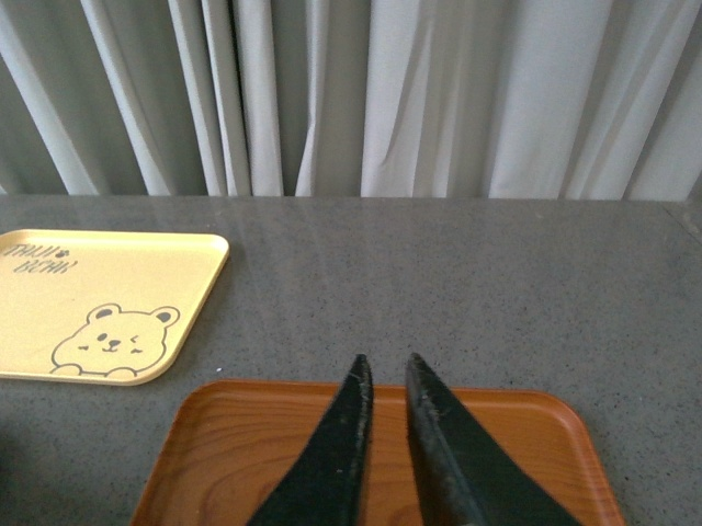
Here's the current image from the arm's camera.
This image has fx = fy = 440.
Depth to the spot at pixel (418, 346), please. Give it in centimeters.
39.6 centimeters.
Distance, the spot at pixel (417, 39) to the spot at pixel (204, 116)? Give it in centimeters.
28.2 centimeters.
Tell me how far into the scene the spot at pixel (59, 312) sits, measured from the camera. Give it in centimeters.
44.1 centimeters.
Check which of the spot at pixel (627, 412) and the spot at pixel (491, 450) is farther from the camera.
The spot at pixel (627, 412).
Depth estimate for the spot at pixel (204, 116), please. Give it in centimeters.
56.4 centimeters.
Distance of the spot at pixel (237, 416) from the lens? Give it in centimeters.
33.7 centimeters.
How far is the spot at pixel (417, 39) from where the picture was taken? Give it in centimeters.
48.2 centimeters.
